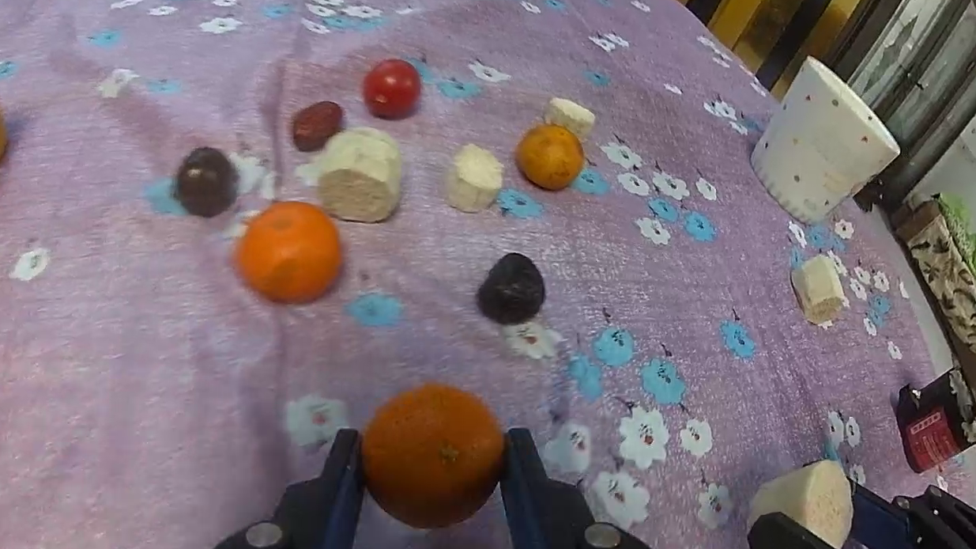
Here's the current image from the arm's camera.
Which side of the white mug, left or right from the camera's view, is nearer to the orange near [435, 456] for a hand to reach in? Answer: Left.
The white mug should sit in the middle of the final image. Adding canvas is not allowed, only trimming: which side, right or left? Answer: Left.
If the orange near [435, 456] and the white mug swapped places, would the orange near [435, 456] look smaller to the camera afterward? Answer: Yes.
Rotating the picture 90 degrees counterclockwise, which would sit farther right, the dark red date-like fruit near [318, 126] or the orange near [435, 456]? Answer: The orange.
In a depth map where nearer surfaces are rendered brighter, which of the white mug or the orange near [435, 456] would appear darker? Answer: The white mug.
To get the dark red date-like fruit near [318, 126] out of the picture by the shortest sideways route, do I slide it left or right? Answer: Left.
